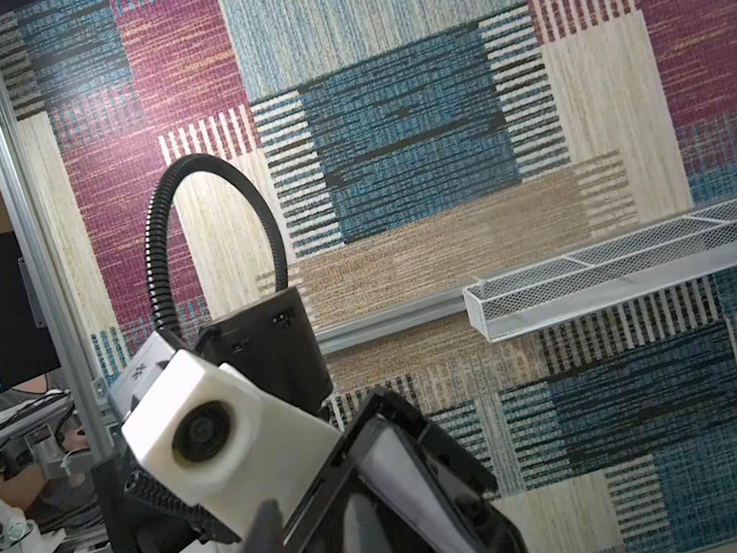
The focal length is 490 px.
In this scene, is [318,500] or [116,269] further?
[116,269]

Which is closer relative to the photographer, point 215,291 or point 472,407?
point 215,291

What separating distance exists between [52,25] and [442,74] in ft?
1.728

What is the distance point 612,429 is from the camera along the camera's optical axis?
74.2 centimetres

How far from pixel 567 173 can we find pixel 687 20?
9.39 inches

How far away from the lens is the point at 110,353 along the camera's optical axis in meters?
0.668

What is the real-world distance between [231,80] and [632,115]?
21.21 inches

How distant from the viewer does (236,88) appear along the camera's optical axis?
640mm

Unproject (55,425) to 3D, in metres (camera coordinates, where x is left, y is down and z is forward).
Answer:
(0.545, 0.241, 0.811)

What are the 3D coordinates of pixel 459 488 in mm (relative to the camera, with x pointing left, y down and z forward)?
(-32, 71, 188)

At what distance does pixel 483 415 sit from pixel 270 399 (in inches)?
24.13

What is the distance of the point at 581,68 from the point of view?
680mm

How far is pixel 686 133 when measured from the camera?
2.302 ft

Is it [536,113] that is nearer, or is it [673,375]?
[536,113]

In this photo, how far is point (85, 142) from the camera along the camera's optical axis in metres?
0.627

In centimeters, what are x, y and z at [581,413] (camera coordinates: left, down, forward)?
(-29.2, 17.6, 73.7)

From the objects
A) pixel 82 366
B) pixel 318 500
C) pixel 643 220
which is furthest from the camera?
pixel 643 220

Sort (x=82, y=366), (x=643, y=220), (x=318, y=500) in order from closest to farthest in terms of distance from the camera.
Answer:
(x=318, y=500) < (x=82, y=366) < (x=643, y=220)

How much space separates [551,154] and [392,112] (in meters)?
0.220

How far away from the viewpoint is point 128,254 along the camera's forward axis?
65.3cm

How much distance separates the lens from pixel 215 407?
0.156 meters

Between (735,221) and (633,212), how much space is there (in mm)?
110

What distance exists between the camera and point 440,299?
68.1 centimetres
